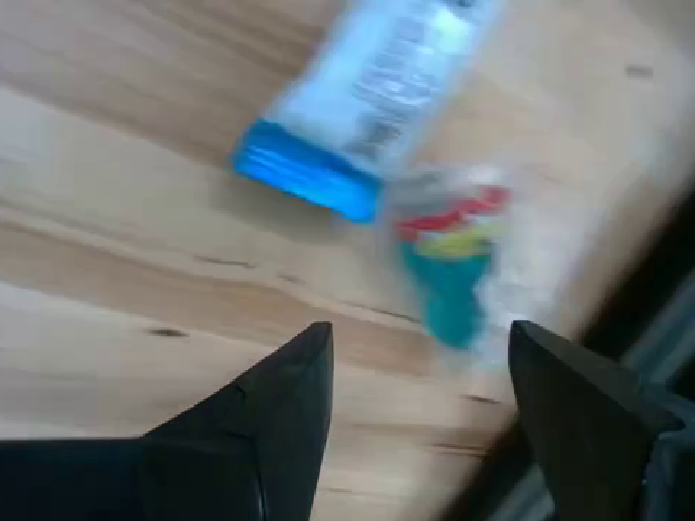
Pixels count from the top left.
The estimated depth of the point at x=430, y=264 from the camera is 12.9 centimetres.
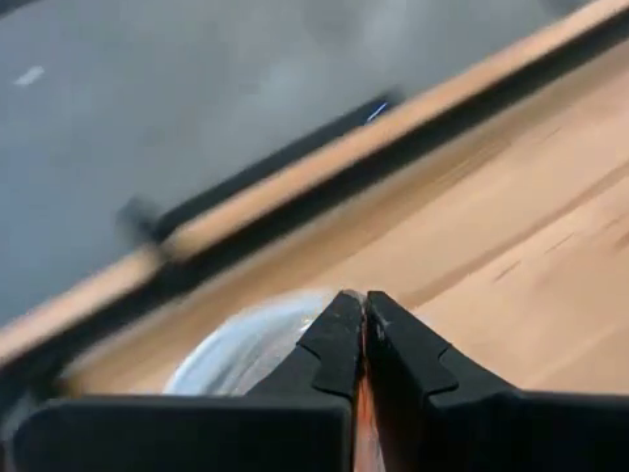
The estimated depth of the point at x=499, y=361 from the camera is 30.0 centimetres.
